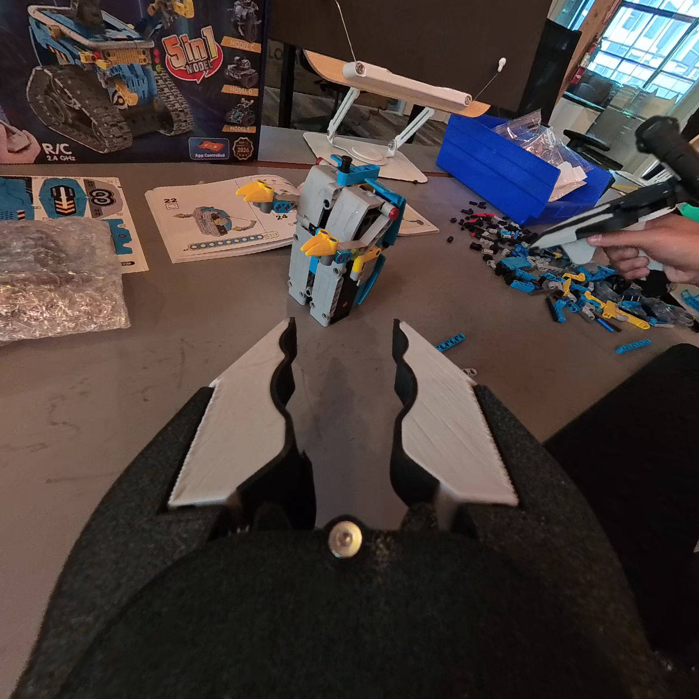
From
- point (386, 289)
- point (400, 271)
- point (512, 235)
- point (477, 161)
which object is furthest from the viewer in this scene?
point (477, 161)

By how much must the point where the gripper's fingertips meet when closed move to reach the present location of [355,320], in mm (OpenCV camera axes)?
(5, -14, 131)

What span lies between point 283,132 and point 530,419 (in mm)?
624

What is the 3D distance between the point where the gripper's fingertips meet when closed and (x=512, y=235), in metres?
0.48

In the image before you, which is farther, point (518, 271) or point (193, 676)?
point (518, 271)

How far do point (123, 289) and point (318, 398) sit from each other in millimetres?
181

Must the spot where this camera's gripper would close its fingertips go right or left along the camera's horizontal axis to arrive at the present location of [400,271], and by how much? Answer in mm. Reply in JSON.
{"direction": "right", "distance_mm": 62}

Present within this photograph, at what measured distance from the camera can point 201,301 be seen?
0.821 feet

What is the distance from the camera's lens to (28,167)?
0.988 ft

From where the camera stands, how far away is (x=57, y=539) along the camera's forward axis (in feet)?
0.45

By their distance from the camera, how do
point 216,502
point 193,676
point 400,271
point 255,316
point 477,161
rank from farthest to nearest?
point 477,161
point 400,271
point 255,316
point 216,502
point 193,676

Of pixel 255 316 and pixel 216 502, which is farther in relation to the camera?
pixel 255 316

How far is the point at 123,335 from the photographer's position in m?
0.21

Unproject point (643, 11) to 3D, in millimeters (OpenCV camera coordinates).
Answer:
(4017, -4619, 4008)

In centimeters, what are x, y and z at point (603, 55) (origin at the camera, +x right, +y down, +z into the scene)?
(361.0, -419.1, 417.6)

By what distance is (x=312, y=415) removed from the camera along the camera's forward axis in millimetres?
211

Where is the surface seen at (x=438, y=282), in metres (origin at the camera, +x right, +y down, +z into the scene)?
(0.110, -0.083, 0.364)

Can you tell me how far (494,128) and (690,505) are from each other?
71.1cm

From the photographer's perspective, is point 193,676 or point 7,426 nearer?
point 193,676

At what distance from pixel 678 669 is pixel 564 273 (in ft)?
1.48

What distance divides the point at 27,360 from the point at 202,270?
0.14 meters

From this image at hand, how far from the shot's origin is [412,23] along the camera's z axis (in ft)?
1.30

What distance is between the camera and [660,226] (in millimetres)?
372

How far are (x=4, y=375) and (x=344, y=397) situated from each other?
0.690 ft

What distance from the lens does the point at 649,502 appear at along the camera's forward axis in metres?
0.21

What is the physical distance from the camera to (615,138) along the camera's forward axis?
455.4cm

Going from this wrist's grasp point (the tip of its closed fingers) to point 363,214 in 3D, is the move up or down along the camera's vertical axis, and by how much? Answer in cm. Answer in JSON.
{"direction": "up", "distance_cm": 7.4}
